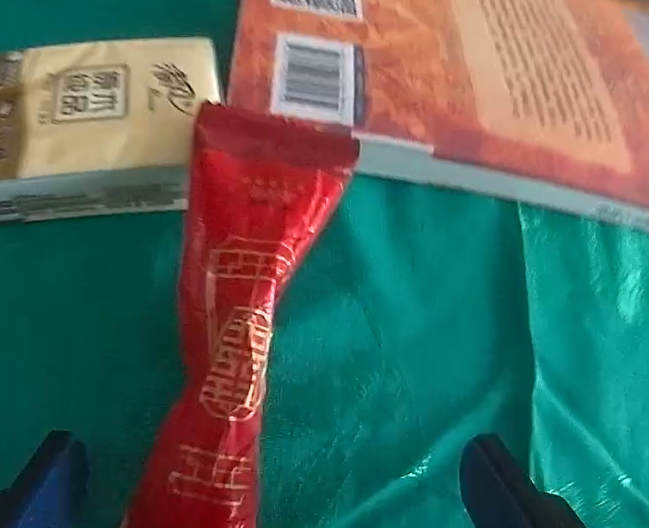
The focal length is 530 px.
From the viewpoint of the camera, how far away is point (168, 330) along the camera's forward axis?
0.436 ft

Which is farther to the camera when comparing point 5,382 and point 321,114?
point 321,114

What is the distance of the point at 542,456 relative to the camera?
0.457 ft

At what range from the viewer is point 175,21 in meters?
0.186

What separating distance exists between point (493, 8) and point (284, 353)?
163 mm

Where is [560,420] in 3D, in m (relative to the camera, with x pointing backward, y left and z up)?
(-0.146, -0.073, -0.046)

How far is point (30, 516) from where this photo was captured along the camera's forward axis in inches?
2.94

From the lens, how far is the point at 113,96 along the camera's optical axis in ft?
0.431

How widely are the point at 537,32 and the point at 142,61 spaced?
15.7 cm

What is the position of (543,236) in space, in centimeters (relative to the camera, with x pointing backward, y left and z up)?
(-17.5, -7.7, 1.0)

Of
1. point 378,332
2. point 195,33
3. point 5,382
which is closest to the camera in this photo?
point 5,382

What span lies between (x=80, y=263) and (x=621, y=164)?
18.8cm

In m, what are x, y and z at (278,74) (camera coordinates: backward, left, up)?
(-0.150, 0.013, 0.056)

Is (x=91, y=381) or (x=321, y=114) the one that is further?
(x=321, y=114)

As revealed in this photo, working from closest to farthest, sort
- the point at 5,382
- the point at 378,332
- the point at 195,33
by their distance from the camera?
the point at 5,382
the point at 378,332
the point at 195,33

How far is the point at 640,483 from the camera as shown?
0.464 feet

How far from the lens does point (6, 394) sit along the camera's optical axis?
0.114 metres

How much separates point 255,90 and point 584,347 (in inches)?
5.13

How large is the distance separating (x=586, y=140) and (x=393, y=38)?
0.260 feet

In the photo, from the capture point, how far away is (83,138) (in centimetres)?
12.4

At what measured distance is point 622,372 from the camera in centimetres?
15.9

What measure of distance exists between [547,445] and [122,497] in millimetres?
118

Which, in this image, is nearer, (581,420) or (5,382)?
(5,382)
